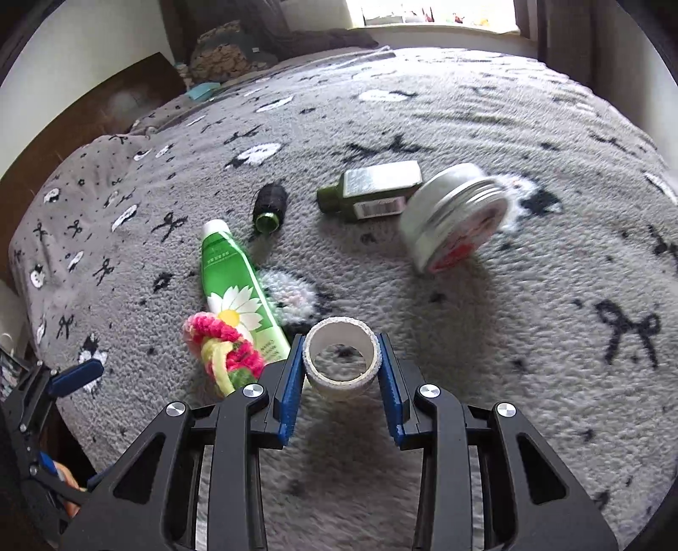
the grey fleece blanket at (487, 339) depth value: 4.8 inches
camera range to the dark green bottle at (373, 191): 6.9 inches
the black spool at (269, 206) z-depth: 7.7 inches
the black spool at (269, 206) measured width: 1.1 inches
